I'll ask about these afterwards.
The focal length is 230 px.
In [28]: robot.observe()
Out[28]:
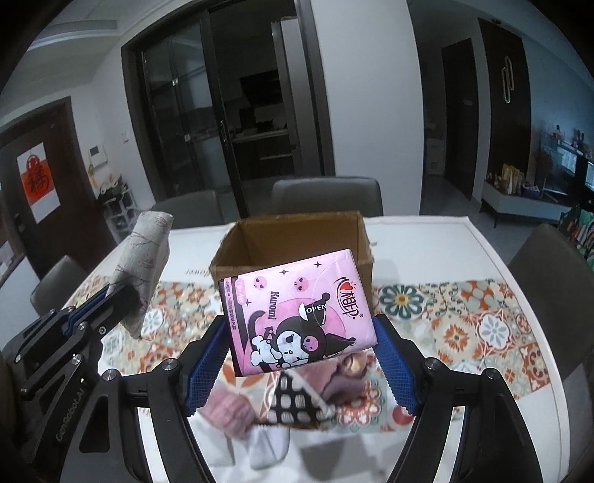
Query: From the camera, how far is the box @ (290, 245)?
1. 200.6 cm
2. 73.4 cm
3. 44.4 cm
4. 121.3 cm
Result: 3
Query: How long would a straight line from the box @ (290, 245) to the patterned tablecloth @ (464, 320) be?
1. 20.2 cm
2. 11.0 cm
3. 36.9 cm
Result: 3
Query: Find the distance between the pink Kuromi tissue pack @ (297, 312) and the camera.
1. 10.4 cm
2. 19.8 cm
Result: 1
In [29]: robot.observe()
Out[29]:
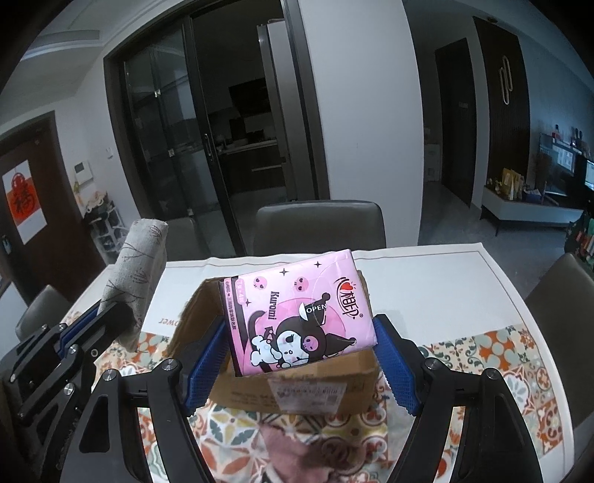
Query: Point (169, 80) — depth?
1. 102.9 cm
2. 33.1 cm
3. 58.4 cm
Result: 1
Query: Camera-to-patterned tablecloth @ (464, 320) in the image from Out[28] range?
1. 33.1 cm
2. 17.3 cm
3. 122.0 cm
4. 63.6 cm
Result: 1
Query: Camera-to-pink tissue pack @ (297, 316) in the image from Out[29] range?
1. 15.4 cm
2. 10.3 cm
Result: 2
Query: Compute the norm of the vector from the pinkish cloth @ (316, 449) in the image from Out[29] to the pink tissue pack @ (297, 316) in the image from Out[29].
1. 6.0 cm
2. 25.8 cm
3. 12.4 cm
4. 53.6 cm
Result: 2
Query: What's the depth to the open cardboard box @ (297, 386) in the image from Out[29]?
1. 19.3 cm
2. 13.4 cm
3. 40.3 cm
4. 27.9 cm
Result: 1
